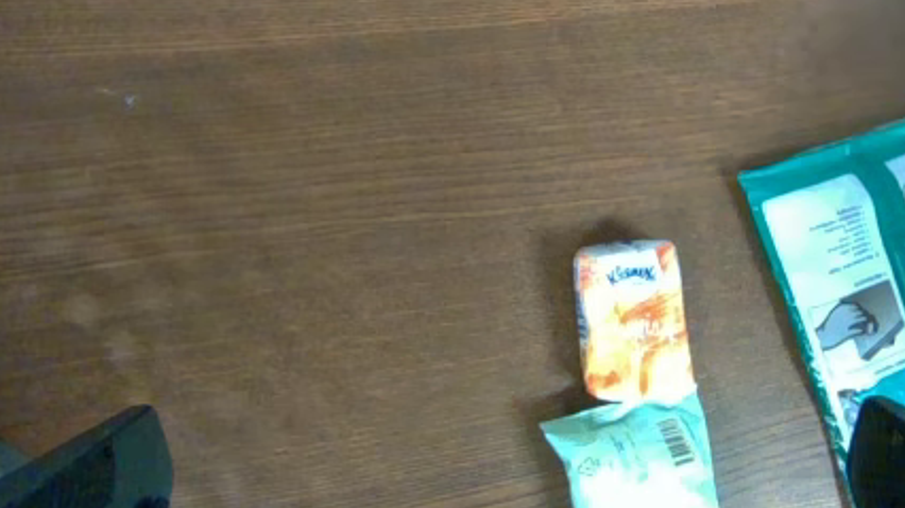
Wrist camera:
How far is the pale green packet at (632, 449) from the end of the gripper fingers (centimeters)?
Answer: 26.3 cm
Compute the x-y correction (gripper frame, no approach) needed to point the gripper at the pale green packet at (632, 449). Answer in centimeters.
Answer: right 5.8 cm, down 18.6 cm
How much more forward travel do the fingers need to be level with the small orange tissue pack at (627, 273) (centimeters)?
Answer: 22.5 cm
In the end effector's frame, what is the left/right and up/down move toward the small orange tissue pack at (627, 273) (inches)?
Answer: right 2.3 in, down 4.6 in
